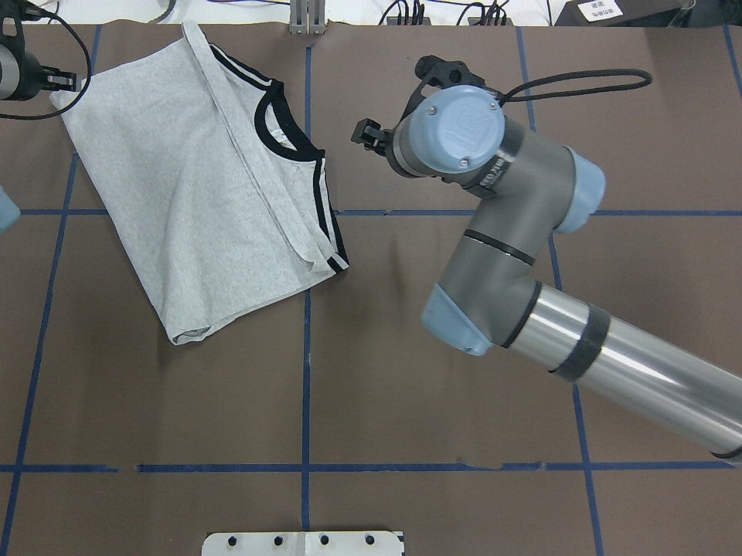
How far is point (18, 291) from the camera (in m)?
0.844
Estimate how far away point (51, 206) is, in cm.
89.6
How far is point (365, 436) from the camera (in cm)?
77.2
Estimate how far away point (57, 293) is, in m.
0.841
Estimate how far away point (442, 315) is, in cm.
53.3
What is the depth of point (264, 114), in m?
0.963
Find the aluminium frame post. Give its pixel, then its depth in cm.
(307, 17), 99.7 cm
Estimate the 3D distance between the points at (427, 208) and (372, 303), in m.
0.191
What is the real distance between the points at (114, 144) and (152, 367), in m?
0.399
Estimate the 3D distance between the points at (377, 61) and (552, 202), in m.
0.618
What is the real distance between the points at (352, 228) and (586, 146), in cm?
44.3
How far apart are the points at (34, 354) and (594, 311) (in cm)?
75.4
